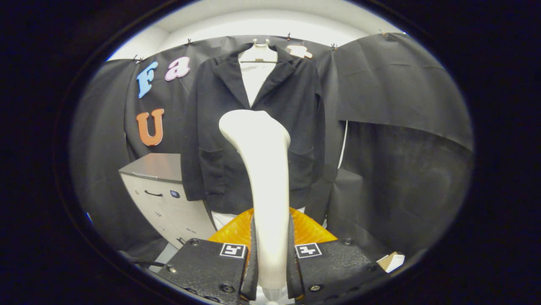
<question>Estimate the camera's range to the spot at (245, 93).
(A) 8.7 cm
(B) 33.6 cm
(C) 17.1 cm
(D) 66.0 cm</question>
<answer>(B)</answer>
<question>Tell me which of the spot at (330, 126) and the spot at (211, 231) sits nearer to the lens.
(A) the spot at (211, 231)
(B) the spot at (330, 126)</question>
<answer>(A)</answer>
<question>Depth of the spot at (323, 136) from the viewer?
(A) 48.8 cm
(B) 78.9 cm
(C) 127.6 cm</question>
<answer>(A)</answer>
